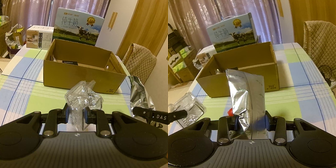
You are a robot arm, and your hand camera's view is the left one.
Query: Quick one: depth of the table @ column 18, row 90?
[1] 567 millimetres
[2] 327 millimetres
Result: 2
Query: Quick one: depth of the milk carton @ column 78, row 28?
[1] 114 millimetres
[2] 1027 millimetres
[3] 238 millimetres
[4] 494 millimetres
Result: 4
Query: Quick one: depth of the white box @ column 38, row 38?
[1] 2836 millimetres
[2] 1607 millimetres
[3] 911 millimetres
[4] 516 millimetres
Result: 4
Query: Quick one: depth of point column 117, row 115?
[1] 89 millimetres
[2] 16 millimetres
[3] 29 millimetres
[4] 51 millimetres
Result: 1
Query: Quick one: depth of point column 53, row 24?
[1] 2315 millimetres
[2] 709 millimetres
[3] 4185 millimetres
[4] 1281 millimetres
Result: 4
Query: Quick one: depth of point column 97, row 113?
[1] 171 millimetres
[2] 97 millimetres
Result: 2
